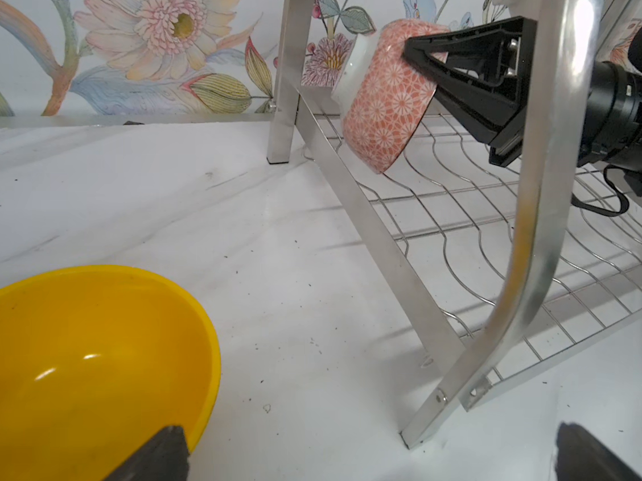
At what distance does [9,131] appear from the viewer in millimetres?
344

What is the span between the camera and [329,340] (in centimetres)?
26.6

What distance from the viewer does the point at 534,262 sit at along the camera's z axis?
12.9 centimetres

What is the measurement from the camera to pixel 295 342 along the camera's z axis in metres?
0.261

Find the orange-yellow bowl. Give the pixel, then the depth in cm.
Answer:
[32, 413], 19.8 cm

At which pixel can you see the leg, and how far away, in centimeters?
(292,17), 29.0 centimeters

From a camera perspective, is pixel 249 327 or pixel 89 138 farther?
pixel 89 138

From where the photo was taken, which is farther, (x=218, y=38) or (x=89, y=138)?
(x=218, y=38)

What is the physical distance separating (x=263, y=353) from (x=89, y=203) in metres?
0.172

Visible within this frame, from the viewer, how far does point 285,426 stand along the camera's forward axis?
8.90 inches

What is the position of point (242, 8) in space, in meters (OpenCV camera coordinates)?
(-0.076, -0.222, 0.401)

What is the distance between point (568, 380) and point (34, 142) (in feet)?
1.506

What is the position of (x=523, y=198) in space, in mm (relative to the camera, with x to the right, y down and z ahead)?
(71, -14, 126)

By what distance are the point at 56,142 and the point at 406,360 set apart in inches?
12.76

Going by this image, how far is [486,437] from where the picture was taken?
0.238 metres

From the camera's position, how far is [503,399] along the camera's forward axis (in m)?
0.258

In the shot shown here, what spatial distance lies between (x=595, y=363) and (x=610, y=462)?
11.07 inches

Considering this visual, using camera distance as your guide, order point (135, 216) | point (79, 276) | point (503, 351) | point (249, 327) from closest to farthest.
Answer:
point (503, 351) < point (79, 276) < point (249, 327) < point (135, 216)

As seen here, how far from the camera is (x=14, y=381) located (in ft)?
0.644
